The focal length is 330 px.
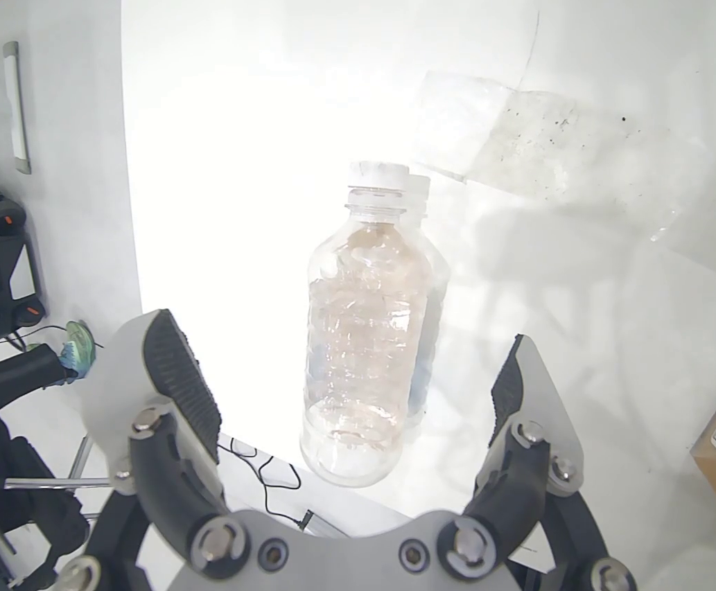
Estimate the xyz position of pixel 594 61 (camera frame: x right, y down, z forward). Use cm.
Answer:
(10.7, -10.7, 15.1)

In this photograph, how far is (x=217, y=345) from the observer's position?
0.931ft

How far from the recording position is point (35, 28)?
1.08 meters

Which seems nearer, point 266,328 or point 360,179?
point 360,179

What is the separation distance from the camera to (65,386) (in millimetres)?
1567

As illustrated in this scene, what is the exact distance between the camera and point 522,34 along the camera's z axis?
0.16 metres

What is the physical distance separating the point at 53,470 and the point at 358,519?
215.0cm

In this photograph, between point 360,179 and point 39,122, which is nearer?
point 360,179

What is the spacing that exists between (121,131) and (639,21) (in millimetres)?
1317

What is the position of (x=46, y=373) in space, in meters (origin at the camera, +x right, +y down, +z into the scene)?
(-1.314, 0.320, 1.275)

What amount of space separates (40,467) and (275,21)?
1.55m

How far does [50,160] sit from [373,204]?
5.435 feet

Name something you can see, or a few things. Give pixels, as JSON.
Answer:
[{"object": "clear plastic bottle", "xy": [364, 342]}]

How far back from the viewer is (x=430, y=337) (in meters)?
0.21

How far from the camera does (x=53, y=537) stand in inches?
38.87

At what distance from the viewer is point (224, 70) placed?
0.714 ft

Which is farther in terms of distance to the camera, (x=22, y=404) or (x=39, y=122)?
(x=22, y=404)

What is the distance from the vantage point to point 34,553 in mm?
2721
